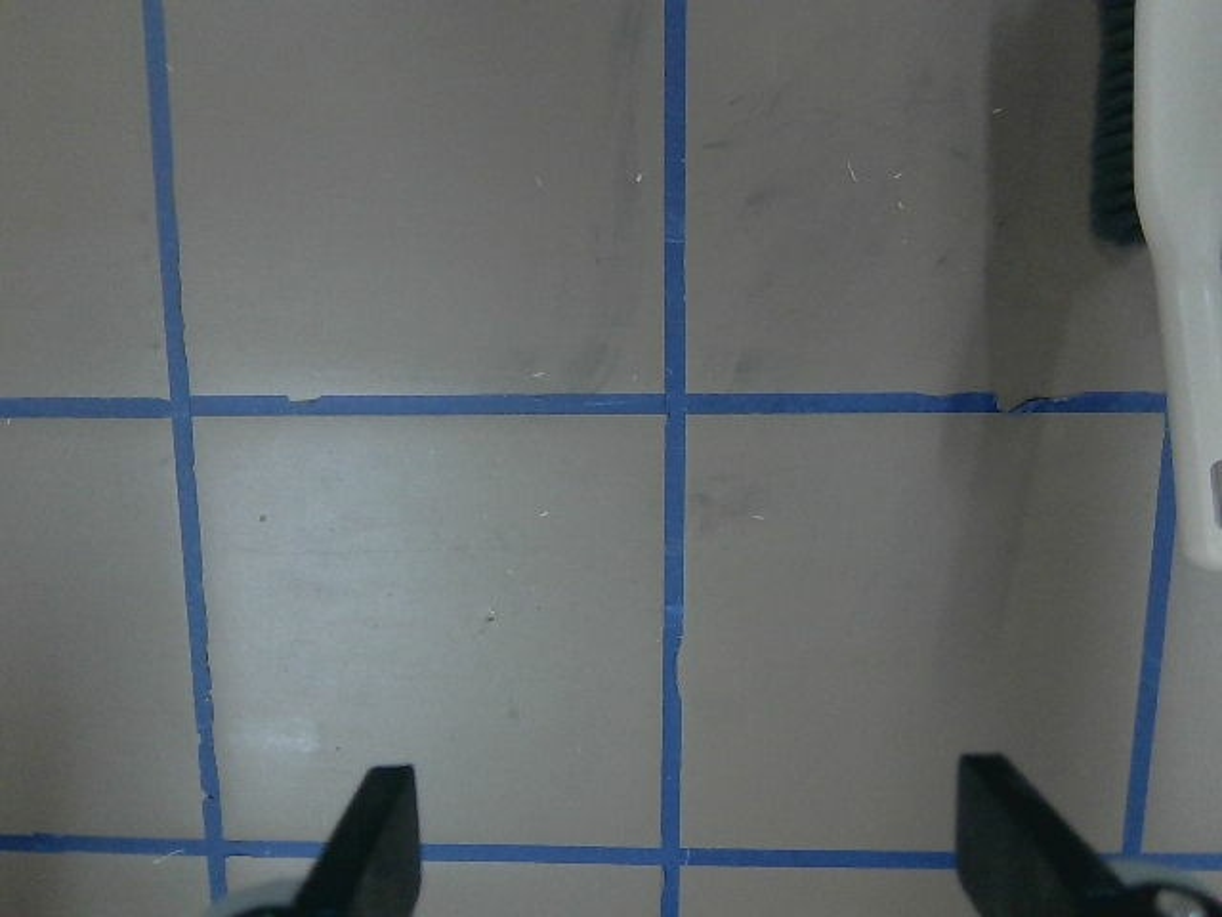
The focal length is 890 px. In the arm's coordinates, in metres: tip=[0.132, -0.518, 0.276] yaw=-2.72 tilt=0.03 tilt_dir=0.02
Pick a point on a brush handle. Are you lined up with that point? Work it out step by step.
Brush handle: pixel (1177, 67)
Spot straight below the gripper: (661, 527)
Gap right in the image ≈ 0.205 m
Gap up in the image ≈ 0.190 m
Image right, in the arm's axes = (cos(yaw), sin(yaw)) = (cos(-2.72), sin(-2.72)) = (-0.912, -0.409)
Image up, in the arm's axes = (-sin(yaw), cos(yaw)) = (0.409, -0.912)
Move = gap right × image right + gap up × image up = 0.205 × (-0.912, -0.409) + 0.190 × (0.409, -0.912) = (-0.109, -0.257) m
Goal = tip + move = (0.132, -0.518) + (-0.109, -0.257) = (0.023, -0.775) m
Distance to move = √((-0.109)² + (-0.257)²) = 0.279 m
Lined up (within 0.02 m)? 0.279 ≥ 0.02, so no
